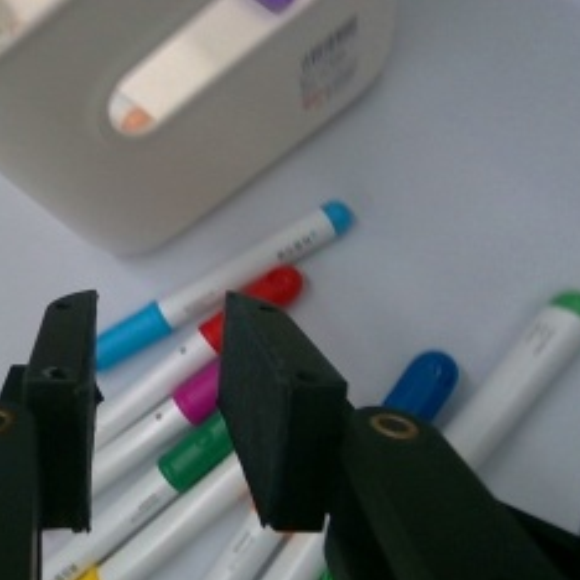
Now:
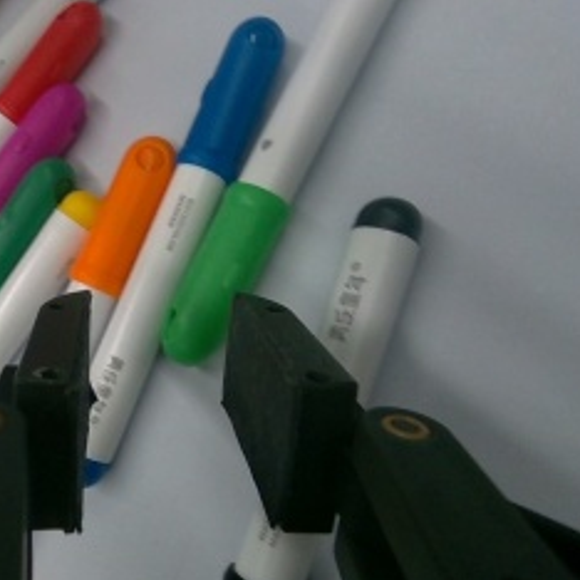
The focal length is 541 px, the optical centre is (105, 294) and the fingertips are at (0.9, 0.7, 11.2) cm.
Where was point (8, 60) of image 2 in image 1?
[217, 293]
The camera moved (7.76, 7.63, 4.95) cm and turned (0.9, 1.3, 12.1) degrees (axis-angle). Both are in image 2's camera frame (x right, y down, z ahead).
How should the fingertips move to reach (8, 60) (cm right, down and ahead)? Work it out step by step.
In image 1: (217, 293)
Lens distortion: small
Without the rotation = (217, 293) rotated by (-0.9, -1.3, -12.1) degrees = (203, 279)
Parallax in y = 279 - 60 = 219 px
Pixels from centre = 279 - 294 = -15 px
Depth = (focal length * move down - pixels from centre * move ahead) / parallax = (541 * 7.63 - (-15) * 4.95) / 219 = (4127.83 - (-74.25)) / 219 = 4202.08 / 219 = 19.2 cm
Right of the camera = (x - centre x) * depth / focal length = (8 - 105) * 19.2 / 541 = -3.4 cm
Down from the camera = (y - centre y) * depth / focal length = (60 - 294) * 19.2 / 541 = -8.3 cm
From the fingertips = (right, down, depth) - fingertips = (-3.4, -8.3, 19.2) - (0.9, 0.7, 11.2) = (-4.3, -9.0, 8.0) cm
Would closing now pinch that exact spot? no
